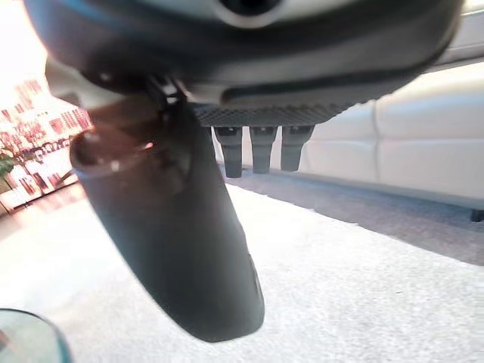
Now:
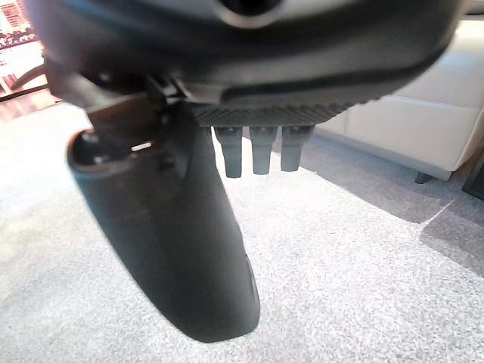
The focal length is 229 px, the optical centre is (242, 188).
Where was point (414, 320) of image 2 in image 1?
out of view
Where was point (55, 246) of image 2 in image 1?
[96, 337]
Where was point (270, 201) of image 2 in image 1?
[315, 262]
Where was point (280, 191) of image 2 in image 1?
[324, 249]
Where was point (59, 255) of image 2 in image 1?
[100, 349]
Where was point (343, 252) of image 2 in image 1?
[421, 315]
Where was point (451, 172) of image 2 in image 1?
out of view
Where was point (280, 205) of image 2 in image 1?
[327, 265]
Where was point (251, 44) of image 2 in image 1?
on the gripper
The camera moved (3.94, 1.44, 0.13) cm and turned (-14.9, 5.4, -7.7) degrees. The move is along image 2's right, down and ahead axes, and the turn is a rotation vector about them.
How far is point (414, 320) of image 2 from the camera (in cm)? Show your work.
Same point in image 1: out of view, so can't triangulate
Depth by eye ~ 37.7 cm
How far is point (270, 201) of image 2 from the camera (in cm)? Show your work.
Same point in image 1: (315, 262)
Lens distortion: small
With the camera's turn undone = (315, 262) rotated by (14.9, -5.4, 7.7) degrees = (283, 206)
Disparity in x = 283 - 270 = 13 px
Pixels from centre = 283 - 242 = 41 px
Depth = (focal length * move right - pixels from centre * move ahead) / disparity = (229 * 3.94 - 41 * 0.13) / 13 = (902.26 - 5.33) / 13 = 896.93 / 13 = 69.0 cm
